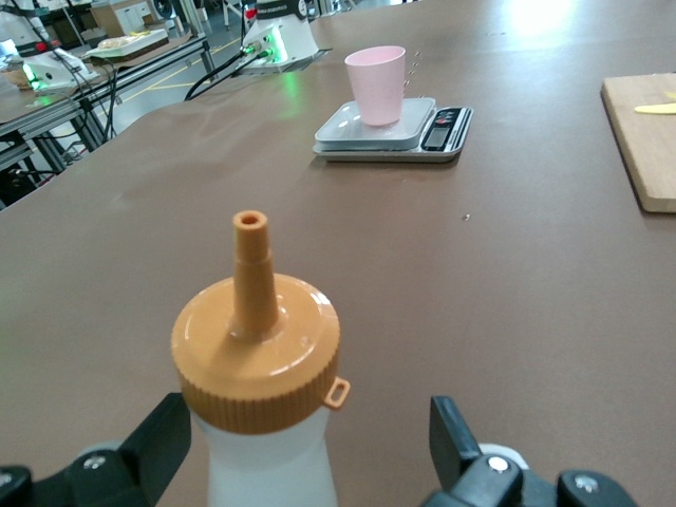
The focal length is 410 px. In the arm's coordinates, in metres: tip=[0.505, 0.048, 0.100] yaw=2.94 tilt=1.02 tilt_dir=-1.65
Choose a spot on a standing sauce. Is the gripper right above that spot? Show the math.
Standing sauce: pixel (259, 369)
Where the gripper would land: (313, 404)
Offset right in the picture ≈ -0.002 m
Offset up in the picture ≈ -0.019 m, after correcting for the viewing angle (in raw pixels, the point is above the landing spot)
Picture right, in the arm's axes = (cos(yaw), sin(yaw)) = (cos(2.94), sin(2.94)) = (-0.980, 0.200)
Picture up, in the arm's axes = (-sin(yaw), cos(yaw)) = (-0.200, -0.980)
Move = offset right × picture right + offset up × picture up = -0.002 × (-0.980, 0.200) + (-0.019) × (-0.200, -0.980) = (0.006, 0.018) m
Target = tip + move = (0.505, 0.048) + (0.006, 0.018) = (0.511, 0.066) m
Distance to move = √(0.006² + 0.018²) = 0.019 m
Lined up (within 0.02 m)? 0.019 < 0.02, so yes
